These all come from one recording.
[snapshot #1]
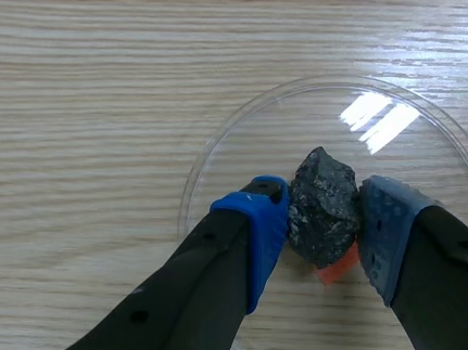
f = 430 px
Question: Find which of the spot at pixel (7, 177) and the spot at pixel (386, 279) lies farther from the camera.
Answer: the spot at pixel (7, 177)

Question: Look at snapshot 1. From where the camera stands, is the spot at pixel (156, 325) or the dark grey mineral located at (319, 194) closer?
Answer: the spot at pixel (156, 325)

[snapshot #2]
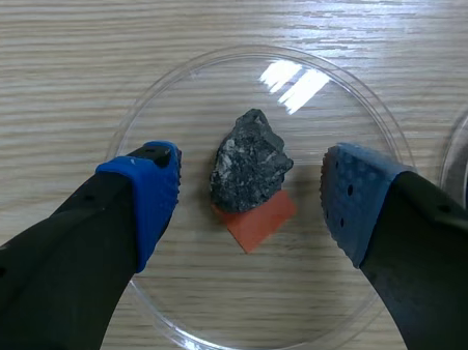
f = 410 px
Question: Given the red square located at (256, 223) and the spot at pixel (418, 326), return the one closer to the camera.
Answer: the spot at pixel (418, 326)

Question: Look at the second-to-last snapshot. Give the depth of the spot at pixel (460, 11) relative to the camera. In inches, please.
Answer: 5.2 inches

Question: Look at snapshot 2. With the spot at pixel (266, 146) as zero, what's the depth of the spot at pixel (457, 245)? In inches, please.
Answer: -1.2 inches

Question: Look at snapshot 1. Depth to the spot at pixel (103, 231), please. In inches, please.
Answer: 5.3 inches

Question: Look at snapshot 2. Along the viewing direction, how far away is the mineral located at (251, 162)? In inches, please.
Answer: 4.4 inches

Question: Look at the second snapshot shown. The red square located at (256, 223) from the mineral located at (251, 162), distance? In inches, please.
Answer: 1.0 inches

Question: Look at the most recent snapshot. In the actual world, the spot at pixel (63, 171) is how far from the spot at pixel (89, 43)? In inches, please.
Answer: 1.6 inches

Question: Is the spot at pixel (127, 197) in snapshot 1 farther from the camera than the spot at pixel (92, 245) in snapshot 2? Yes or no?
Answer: yes

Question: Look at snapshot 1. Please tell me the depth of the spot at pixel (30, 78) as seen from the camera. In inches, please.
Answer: 5.6 inches

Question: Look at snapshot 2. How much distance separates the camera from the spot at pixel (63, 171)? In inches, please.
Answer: 4.9 inches

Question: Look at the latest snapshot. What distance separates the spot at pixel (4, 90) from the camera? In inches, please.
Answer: 4.8 inches

